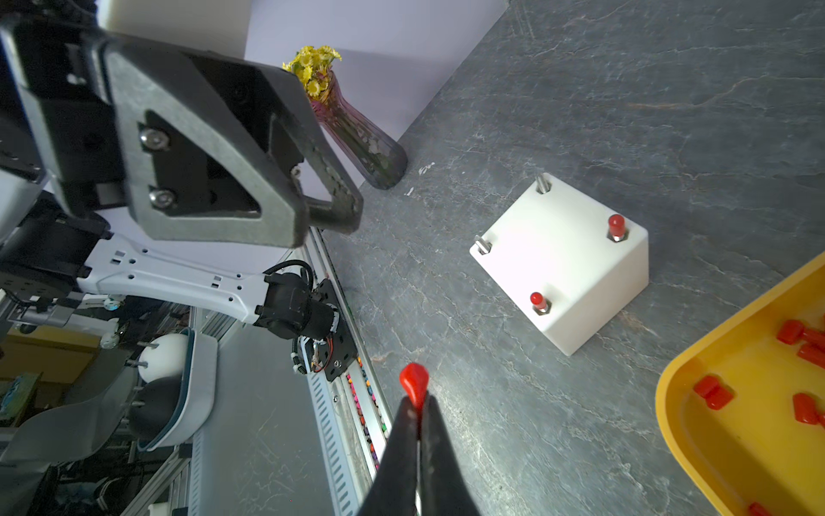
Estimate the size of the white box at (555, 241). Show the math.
Real span ≈ 14.3 cm
Edges: (516, 201), (621, 309)
Span in pixels = √((621 - 516)² + (309 - 201)²) = 151 px
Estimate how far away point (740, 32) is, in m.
0.34
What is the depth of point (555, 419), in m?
0.30
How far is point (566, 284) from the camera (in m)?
0.24
